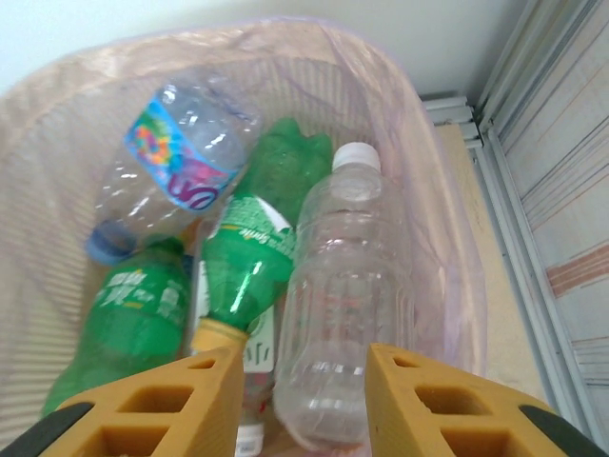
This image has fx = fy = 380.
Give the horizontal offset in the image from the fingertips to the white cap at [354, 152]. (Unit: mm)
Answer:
right: 30
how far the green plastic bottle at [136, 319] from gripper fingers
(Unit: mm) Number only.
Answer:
172
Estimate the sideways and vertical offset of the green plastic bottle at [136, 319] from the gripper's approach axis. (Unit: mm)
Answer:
left: 104 / down: 82
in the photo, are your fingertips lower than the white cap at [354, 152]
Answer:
yes
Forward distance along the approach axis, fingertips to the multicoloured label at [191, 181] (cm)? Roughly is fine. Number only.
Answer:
14
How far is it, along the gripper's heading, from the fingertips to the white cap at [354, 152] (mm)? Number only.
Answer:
161
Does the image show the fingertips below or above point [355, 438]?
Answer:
above
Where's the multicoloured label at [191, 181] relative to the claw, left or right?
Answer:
left
